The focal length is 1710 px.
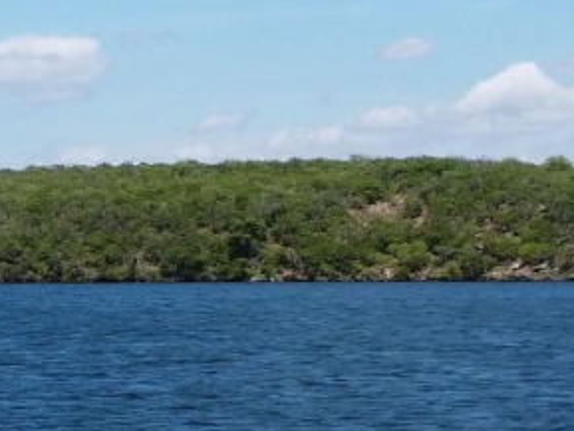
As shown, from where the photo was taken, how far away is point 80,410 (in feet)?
238

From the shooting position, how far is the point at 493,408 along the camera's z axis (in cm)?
7281

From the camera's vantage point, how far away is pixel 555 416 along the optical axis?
228 ft

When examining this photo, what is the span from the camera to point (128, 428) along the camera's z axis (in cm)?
6596

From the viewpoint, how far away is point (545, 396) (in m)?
77.4
